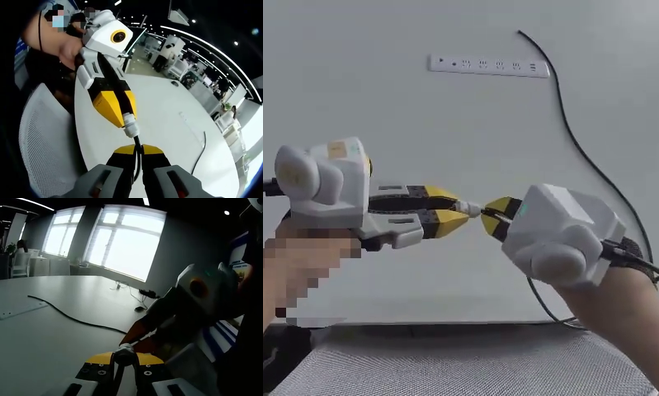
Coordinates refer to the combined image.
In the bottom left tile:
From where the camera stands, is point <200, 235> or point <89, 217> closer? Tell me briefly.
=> point <200, 235>
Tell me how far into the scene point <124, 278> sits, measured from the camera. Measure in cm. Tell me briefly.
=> The camera is 258 cm from point <124, 278>.
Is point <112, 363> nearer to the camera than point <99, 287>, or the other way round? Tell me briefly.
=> Point <112, 363> is closer.
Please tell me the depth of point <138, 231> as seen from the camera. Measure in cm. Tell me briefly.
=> About 241 cm from the camera.
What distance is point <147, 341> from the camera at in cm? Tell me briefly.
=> Roughly 15 cm from the viewpoint.
